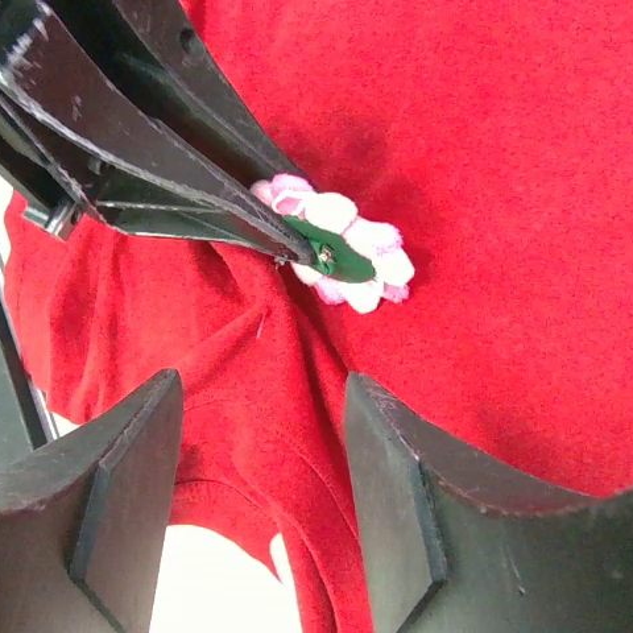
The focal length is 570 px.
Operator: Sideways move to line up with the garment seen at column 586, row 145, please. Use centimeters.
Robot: 10.3 cm to the right
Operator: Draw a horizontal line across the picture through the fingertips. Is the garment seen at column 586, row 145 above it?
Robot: yes
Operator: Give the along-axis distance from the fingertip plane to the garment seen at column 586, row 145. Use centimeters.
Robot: 7.5 cm
